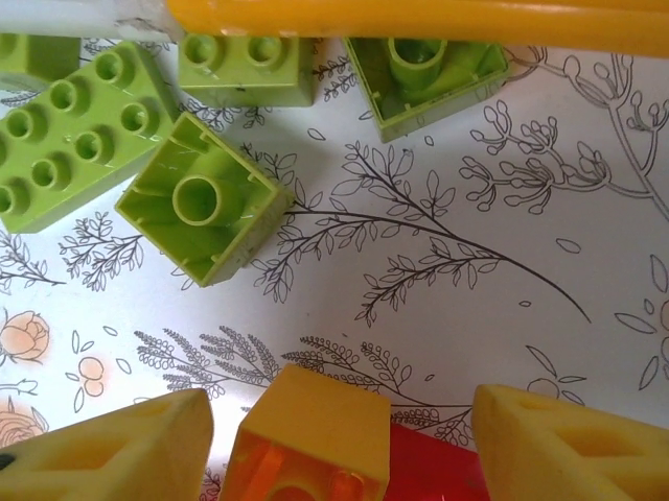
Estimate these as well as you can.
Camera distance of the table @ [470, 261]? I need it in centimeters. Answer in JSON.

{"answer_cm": 11.5}

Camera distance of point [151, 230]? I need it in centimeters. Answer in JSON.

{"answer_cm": 10.4}

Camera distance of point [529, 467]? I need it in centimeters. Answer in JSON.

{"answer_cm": 6.8}

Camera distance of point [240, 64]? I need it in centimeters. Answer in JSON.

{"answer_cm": 10.0}

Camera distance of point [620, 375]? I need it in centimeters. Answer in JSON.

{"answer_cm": 11.1}

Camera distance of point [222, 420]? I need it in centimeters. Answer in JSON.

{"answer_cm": 12.8}

